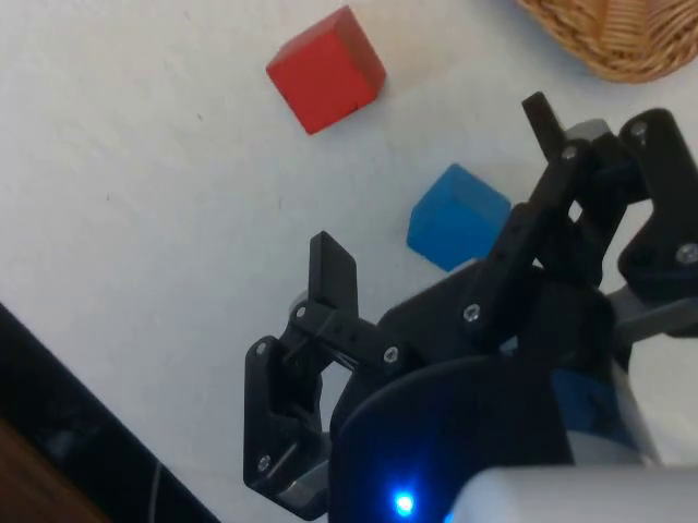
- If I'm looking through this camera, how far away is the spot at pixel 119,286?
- 22.7 inches
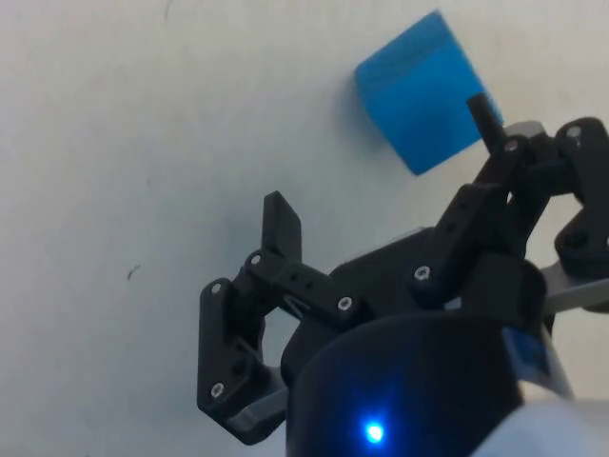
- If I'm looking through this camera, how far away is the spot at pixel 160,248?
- 14.8 inches
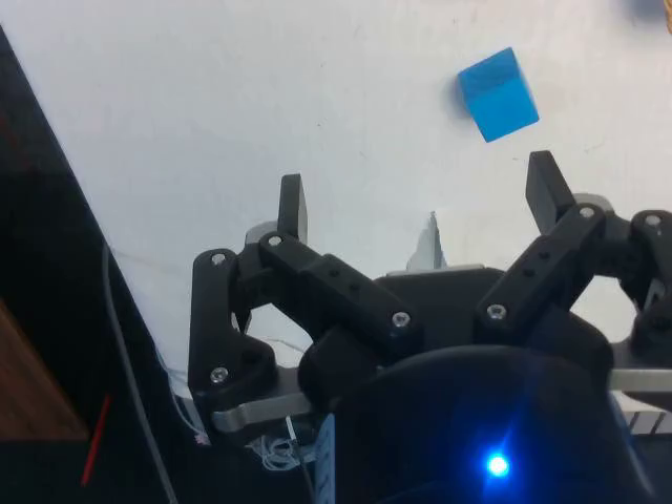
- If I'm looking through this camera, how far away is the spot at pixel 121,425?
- 47.5 inches
